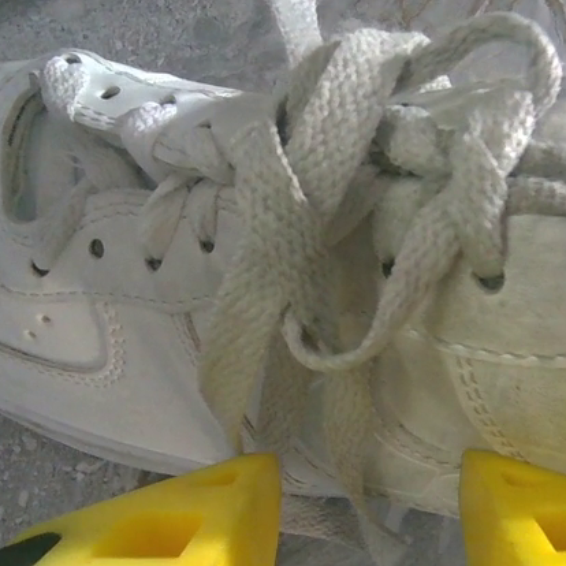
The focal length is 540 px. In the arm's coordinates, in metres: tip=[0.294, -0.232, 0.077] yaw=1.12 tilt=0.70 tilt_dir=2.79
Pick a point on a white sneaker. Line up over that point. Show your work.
White sneaker: at (533, 324)
Spot straight below the gripper: (370, 483)
Offset right in the picture ≈ 0.022 m
Offset up in the picture ≈ 0.022 m
Picture right, in the arm's axes = (cos(yaw), sin(yaw)) = (cos(1.12), sin(1.12)) = (0.436, 0.900)
Picture up, in the arm's axes = (-sin(yaw), cos(yaw)) = (-0.900, 0.436)
Move = offset right × picture right + offset up × picture up = 0.022 × (0.436, 0.900) + 0.022 × (-0.900, 0.436) = (-0.010, 0.029) m
Target = tip + move = (0.294, -0.232) + (-0.010, 0.029) = (0.284, -0.203) m
Length of the move = √((-0.010)² + 0.029²) = 0.031 m
Lined up to begin with (within 0.02 m)? 0.031 ≥ 0.02, so no
